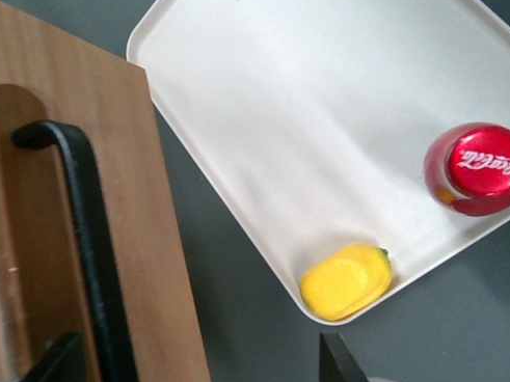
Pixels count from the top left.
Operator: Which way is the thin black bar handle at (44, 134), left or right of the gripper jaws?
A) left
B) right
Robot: A
